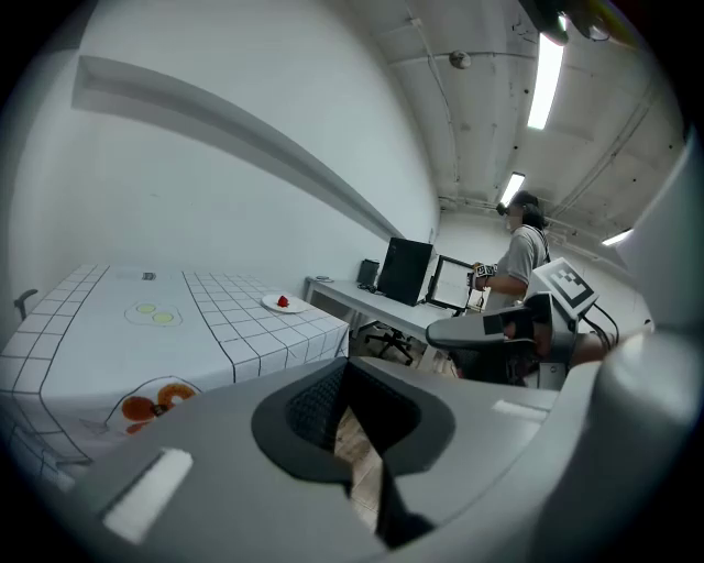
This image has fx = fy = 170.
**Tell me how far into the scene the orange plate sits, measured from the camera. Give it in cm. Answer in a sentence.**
This photo doesn't show any orange plate.

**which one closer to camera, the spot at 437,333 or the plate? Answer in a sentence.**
The spot at 437,333 is nearer the lens.

